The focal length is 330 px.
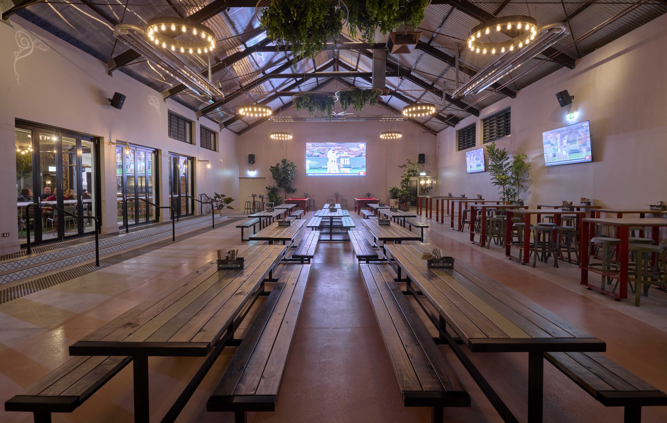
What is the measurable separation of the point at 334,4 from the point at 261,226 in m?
5.75

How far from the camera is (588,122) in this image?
680cm

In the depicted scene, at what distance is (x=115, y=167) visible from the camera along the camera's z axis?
7.80 metres

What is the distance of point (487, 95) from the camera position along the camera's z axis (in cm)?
1109

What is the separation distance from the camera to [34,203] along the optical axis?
506cm

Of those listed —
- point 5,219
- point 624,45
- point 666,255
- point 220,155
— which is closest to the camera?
point 666,255

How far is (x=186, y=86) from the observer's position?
10125mm

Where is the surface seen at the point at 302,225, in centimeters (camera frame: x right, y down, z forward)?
(-62, 28, 641)

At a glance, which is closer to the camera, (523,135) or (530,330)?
(530,330)

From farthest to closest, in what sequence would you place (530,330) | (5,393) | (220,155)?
(220,155), (5,393), (530,330)

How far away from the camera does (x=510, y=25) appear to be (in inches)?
181

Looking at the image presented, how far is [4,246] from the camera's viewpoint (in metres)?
5.05

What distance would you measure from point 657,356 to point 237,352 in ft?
9.58

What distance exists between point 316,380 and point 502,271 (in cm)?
374

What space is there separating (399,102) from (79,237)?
1368 centimetres

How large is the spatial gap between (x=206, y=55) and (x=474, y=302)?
381 inches

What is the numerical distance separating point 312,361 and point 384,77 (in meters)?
9.92

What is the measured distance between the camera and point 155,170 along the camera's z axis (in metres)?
9.88

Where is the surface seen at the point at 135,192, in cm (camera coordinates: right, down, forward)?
(-533, -52, 877)

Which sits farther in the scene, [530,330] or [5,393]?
[5,393]

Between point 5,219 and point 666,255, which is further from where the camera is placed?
point 5,219

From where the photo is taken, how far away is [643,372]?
2115 millimetres

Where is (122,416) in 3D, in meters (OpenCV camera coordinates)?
(-1.14, 1.11, 1.75)
